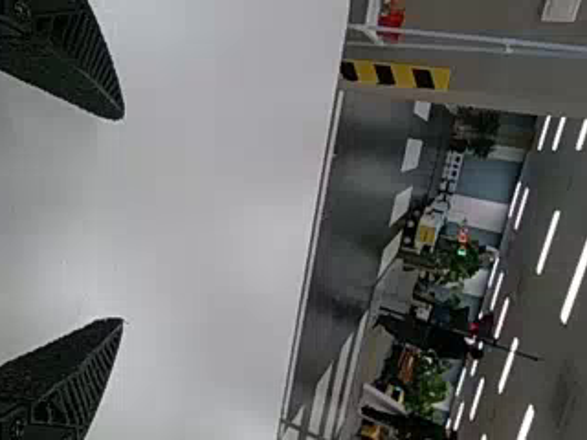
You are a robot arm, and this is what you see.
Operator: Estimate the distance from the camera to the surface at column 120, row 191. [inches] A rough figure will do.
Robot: About 9 inches from the camera.
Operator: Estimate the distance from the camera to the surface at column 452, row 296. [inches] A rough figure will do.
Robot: About 359 inches from the camera.
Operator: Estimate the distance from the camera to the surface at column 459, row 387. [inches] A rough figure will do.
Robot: About 409 inches from the camera.
